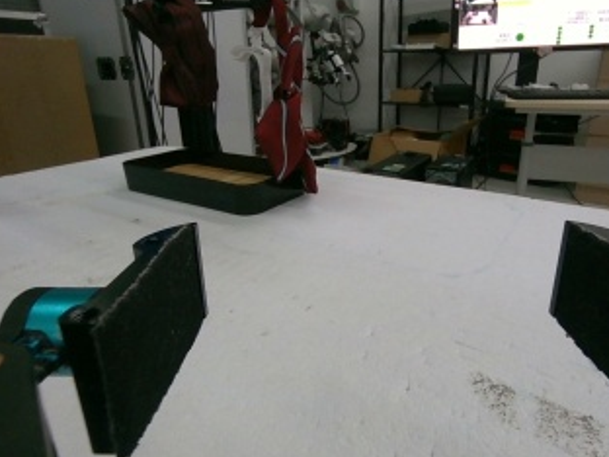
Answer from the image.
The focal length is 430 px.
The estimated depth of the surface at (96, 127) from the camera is 2.40 meters.
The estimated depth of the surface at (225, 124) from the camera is 2.32 meters.
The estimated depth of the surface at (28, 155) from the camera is 1.80 meters.
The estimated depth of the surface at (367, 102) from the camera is 3.47 meters.
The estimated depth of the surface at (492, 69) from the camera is 2.86 meters.
